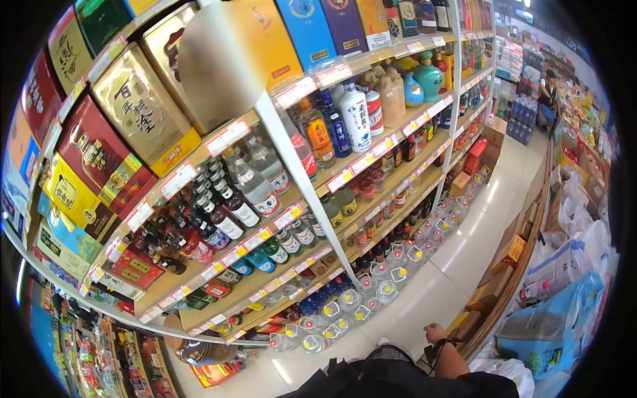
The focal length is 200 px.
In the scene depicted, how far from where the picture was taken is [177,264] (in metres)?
0.53

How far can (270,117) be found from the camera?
1.221 ft

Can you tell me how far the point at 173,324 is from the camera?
83.4 centimetres

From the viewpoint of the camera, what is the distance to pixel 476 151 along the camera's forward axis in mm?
1246

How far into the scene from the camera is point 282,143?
0.42m

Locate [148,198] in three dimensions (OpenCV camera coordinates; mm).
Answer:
(-348, -7, 325)

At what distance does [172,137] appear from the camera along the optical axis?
296 millimetres

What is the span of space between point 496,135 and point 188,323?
8.305ft

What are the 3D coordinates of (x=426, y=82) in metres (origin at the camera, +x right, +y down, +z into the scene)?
(0.449, -0.475, 0.614)

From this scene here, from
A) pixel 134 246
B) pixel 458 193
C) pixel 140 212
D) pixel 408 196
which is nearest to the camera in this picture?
pixel 140 212

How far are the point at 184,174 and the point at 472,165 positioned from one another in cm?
185.9

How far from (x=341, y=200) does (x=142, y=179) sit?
637 millimetres

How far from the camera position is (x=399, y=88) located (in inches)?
22.56

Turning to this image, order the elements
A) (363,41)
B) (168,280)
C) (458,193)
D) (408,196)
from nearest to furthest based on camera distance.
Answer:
(363,41) → (168,280) → (408,196) → (458,193)

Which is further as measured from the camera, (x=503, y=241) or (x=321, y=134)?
(x=503, y=241)

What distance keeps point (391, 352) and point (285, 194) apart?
22.60 inches

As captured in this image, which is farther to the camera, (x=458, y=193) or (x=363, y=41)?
(x=458, y=193)

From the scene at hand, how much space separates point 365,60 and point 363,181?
0.49 metres

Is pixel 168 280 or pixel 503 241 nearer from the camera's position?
pixel 168 280

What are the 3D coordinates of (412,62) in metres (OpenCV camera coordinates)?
(0.430, -0.608, 0.659)

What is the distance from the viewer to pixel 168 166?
0.32 meters

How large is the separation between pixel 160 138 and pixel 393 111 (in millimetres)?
665

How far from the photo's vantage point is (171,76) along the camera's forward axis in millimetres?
253
